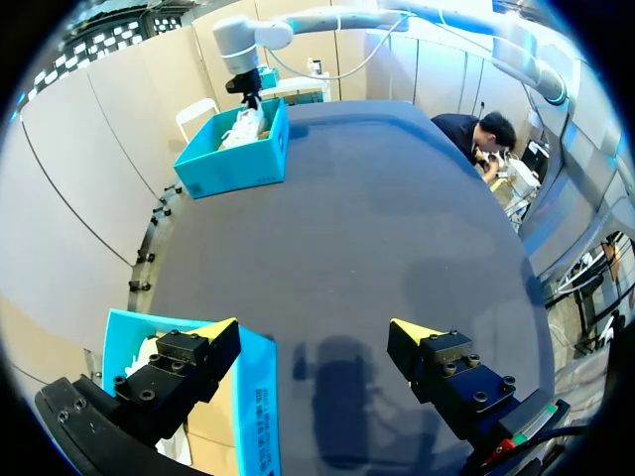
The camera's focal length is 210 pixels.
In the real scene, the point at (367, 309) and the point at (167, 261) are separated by 0.500 m, point to point.
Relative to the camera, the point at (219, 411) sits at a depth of 0.253 m.
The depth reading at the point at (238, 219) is 0.499 m.
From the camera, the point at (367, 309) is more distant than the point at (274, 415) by 0.103 m.
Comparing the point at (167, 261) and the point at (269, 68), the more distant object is the point at (269, 68).
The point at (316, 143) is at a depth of 0.664 m.
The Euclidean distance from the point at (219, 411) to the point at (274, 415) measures 0.109 m.
